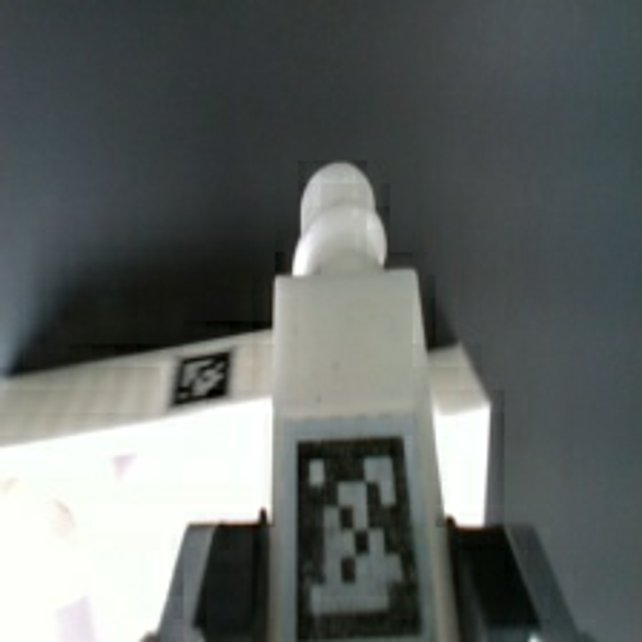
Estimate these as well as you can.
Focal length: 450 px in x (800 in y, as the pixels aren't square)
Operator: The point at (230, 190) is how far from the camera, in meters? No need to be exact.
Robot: 0.18 meters, roughly.
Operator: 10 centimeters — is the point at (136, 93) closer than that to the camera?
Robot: Nope.
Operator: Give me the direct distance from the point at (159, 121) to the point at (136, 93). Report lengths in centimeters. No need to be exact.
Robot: About 1 centimeter.
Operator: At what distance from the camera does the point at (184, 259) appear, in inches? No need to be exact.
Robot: About 7 inches.
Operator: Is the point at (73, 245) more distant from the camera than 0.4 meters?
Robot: Nope.
